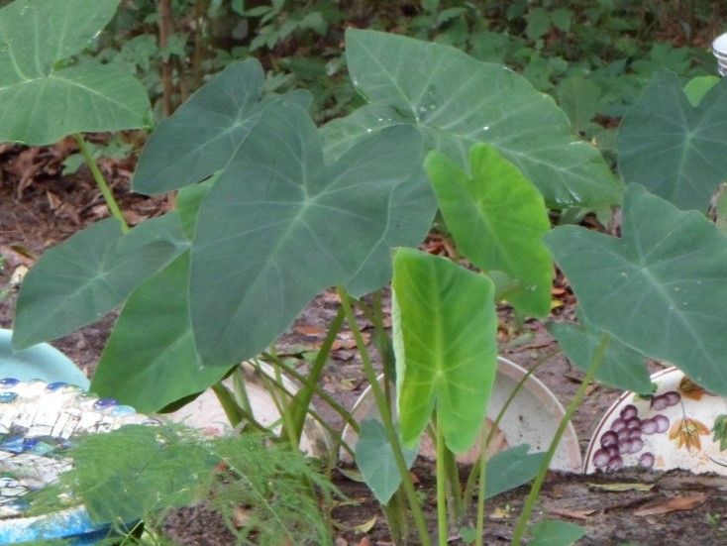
Prompt: Could you estimate how far the dry fallen leaf near (673, 504) is from the camera?
A. 3.64 m
B. 1.92 m
Response: B

Prompt: Could you estimate how far the leaf stem near (100, 181) is from the camera?
A. 4.08 m
B. 8.80 m
C. 1.89 m
Response: C

Prompt: Could you estimate how far the large green leaf near (469, 114) is from the camera?
A. 3.39 m
B. 1.86 m
C. 1.02 m
Response: B

Prompt: Could you estimate how far the decorative plate near (514, 422) is from the camera?
A. 2.25 m
B. 3.72 m
C. 1.36 m
Response: A

Prompt: Could you estimate how far the thin plant stem near (496, 426) is from the camera?
A. 2.94 m
B. 1.89 m
C. 1.22 m
D. 0.78 m
Response: B

Prompt: Could you estimate how far the point at (524, 300) is from the camera?
A. 0.65 m
B. 0.40 m
C. 1.05 m
D. 1.71 m
Response: D

Prompt: For the point at (467, 432) and the point at (449, 116), which is farther from the camera?
A. the point at (467, 432)
B. the point at (449, 116)
Response: B

Prompt: How far is the point at (127, 121) from me, looking through this camera?
A. 1.79 m
B. 1.08 m
C. 4.96 m
D. 2.98 m
Response: A

